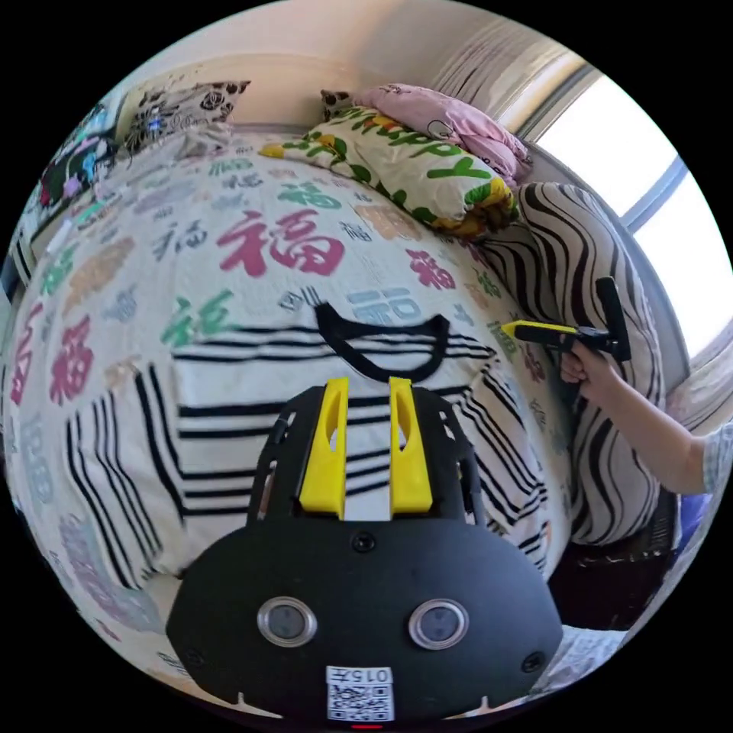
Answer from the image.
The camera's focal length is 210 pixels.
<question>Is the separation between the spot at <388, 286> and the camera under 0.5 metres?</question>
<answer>yes</answer>
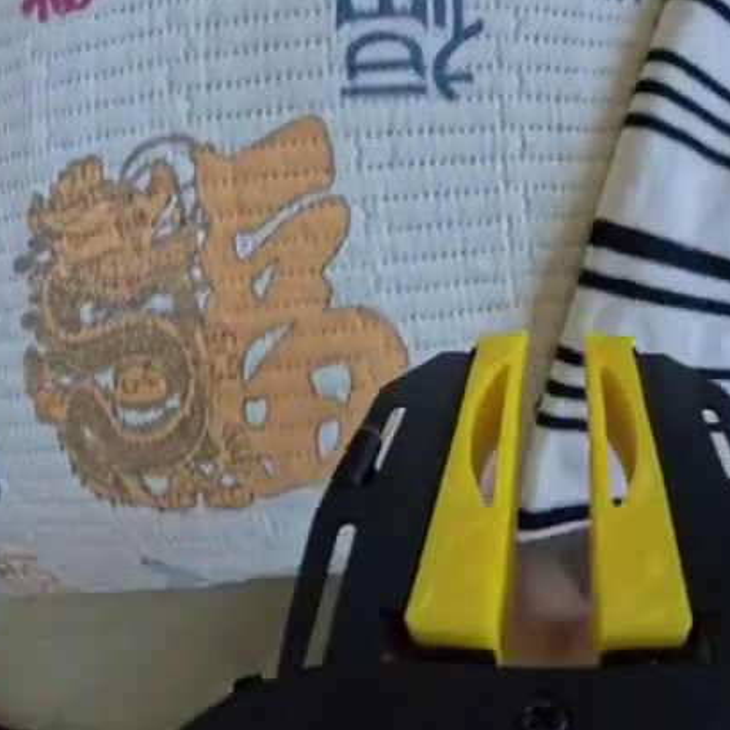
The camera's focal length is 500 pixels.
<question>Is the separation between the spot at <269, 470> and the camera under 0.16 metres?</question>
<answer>no</answer>
